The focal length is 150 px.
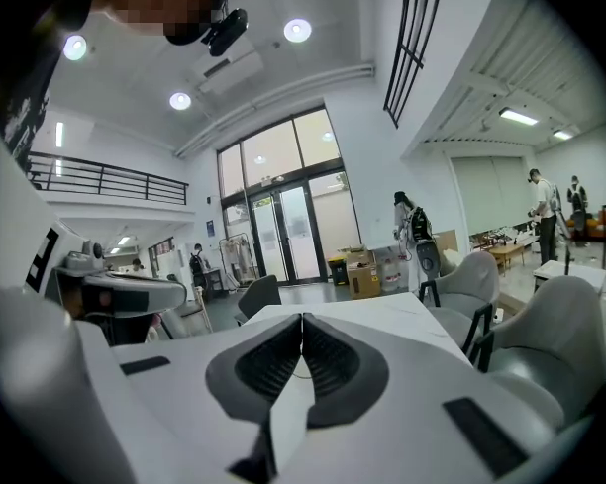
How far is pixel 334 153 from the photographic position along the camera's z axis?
299.1 cm

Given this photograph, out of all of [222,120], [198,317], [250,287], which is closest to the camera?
[250,287]

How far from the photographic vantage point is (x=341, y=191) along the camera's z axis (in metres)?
3.04

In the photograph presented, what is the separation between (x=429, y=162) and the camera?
2279 mm

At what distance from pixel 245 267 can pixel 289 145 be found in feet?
10.08

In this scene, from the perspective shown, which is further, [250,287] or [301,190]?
[301,190]

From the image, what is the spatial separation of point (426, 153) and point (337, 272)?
121.21 inches

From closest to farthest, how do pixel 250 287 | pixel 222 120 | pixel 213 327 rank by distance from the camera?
pixel 250 287, pixel 213 327, pixel 222 120

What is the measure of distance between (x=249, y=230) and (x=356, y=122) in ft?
11.55

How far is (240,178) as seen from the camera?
11.835 feet

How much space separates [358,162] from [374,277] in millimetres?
2214

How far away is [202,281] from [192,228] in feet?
5.85

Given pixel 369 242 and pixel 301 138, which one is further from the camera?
pixel 301 138

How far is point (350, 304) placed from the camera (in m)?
0.57

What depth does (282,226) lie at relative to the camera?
3409 millimetres

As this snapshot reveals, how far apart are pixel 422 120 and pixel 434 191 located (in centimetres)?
149.8

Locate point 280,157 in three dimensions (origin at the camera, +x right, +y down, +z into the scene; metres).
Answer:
(-0.541, -2.033, 3.320)

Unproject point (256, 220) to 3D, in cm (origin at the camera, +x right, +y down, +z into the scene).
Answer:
(-113.4, -53.5, 358.3)

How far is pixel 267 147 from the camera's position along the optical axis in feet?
11.15

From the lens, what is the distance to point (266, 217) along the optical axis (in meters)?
3.51

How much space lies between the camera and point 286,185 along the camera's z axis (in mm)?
3329

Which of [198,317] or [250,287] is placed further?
[198,317]

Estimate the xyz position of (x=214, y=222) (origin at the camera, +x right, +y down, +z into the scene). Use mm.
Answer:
(-2307, -513, 3567)
